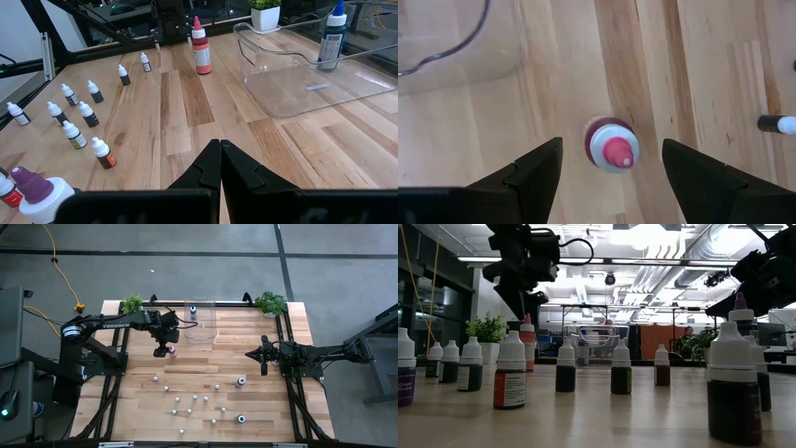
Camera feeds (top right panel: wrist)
1. lateral offset of the red-capped bottle at x=610, y=144 from the gripper fingers (centimetres)? Just the number. Use signs: + is right.
-0.4
